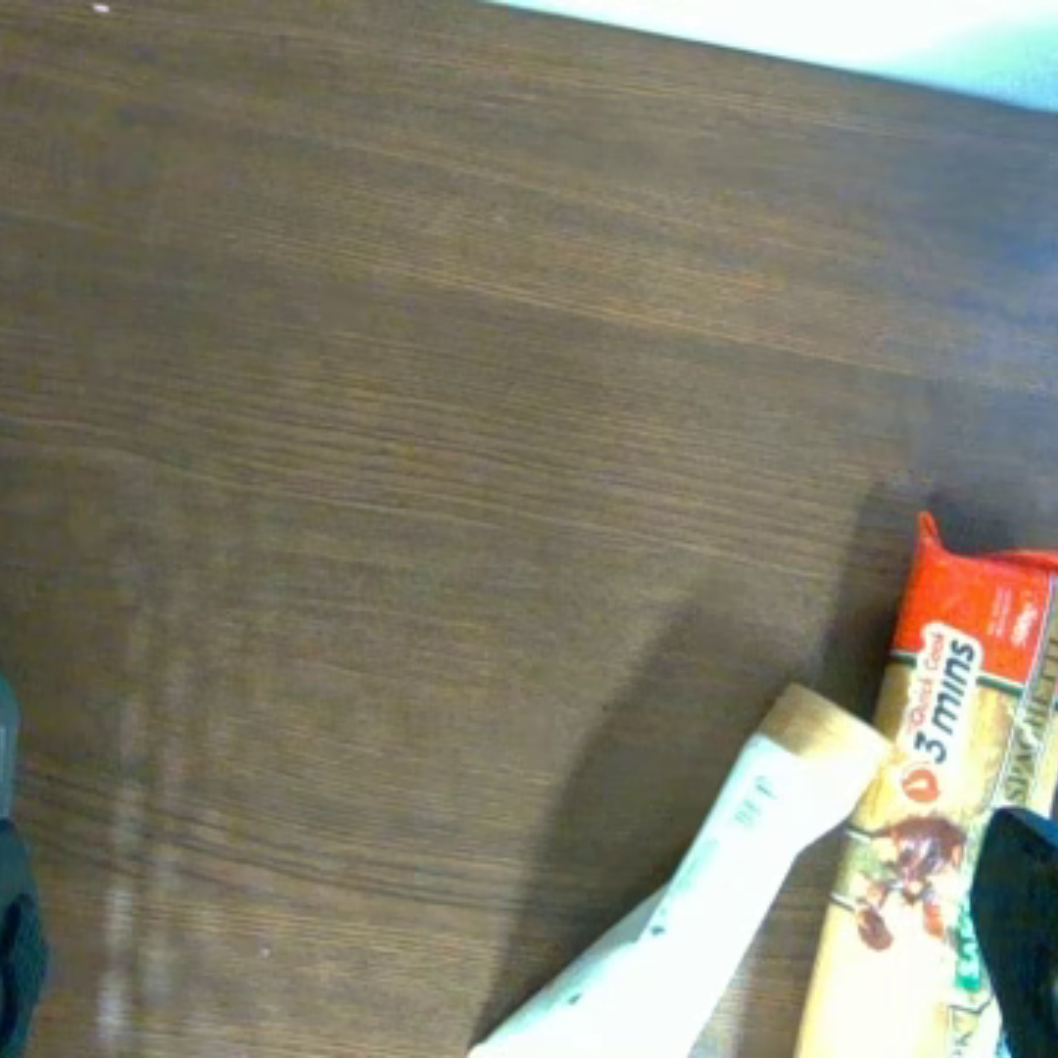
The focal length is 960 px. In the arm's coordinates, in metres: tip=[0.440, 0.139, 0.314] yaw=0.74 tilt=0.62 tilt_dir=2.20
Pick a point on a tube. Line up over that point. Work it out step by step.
Tube: pixel (630, 1000)
Going straight down, the gripper lands at: (451, 724)
Gap right in the image ~ 0.072 m
Gap up in the image ~ -0.106 m
Image right, in the arm's axes = (cos(yaw), sin(yaw)) = (cos(0.74), sin(0.74)) = (0.738, 0.674)
Image up, in the arm's axes = (-sin(yaw), cos(yaw)) = (-0.674, 0.738)
Move = gap right * image right + gap up * image up = 0.072 * (0.738, 0.674) + (-0.106) * (-0.674, 0.738) = (0.125, -0.030) m
New position = tip + move = (0.440, 0.139) + (0.125, -0.030) = (0.565, 0.109) m
Distance to move = sqrt(0.125**2 + (-0.030)**2) = 0.129 m
Lined up to begin with (within 0.02 m)? 0.129 >= 0.02, so no
